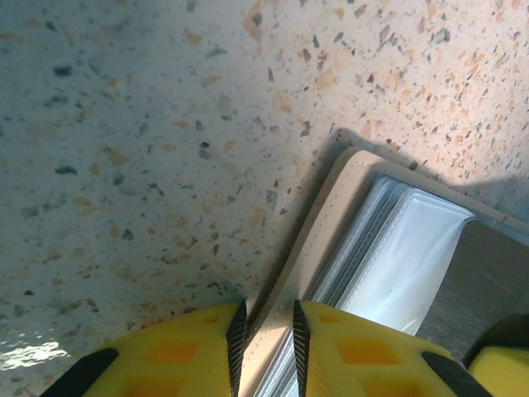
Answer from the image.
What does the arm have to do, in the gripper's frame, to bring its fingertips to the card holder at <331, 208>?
1.6 cm to the right, then 3.2 cm up, then 0.8 cm forward.
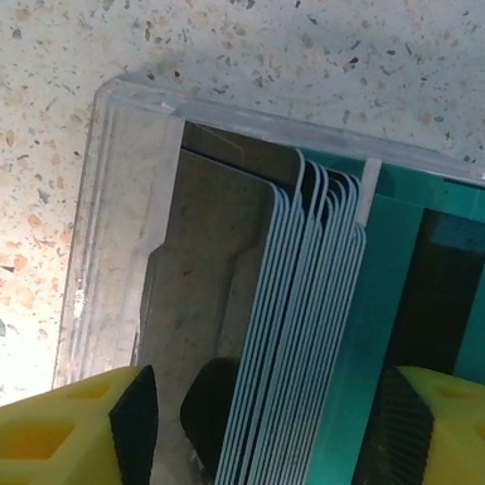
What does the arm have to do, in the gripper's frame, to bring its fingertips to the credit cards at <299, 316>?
0.5 cm to the right, then 1.8 cm up, then 0.0 cm back.
